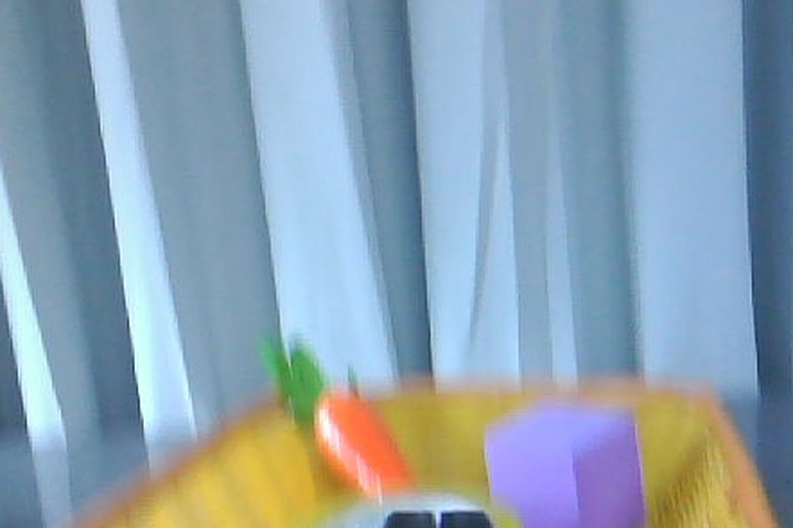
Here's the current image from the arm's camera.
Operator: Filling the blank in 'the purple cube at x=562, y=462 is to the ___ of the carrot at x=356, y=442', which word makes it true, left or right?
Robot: Right
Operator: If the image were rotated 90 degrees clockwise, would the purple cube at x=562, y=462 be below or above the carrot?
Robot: Below
